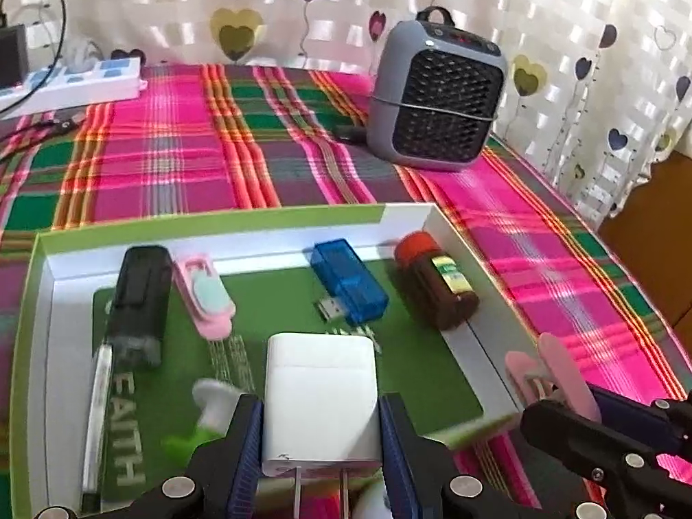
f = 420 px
(1) Is `depth(the pink-and-mint clip) - depth(the white plug charger)` positive or negative?
Solution: positive
(2) Camera's view: is leftward or rightward the way to push the pink-and-mint clip so it ends up touching the grey heater?
Solution: rightward
(3) Suppose a light puff of air blows the power strip slightly toward the camera's left. Do the power strip and the pink-and-mint clip end up closer together or further apart?
Solution: further apart
(4) If the brown bottle at column 437, row 287 drifted to the left in the image and the white plug charger didn't move, would the two get closer horizontally?
Solution: yes
(5) After a 90-degree clockwise rotation of the image, is the white plug charger positioned above or below the brown bottle at column 437, row 287?
Solution: above
(6) In top-left-origin pixel coordinates, is the y of the grey heater minus the y of the white plug charger positive or negative?
Solution: negative
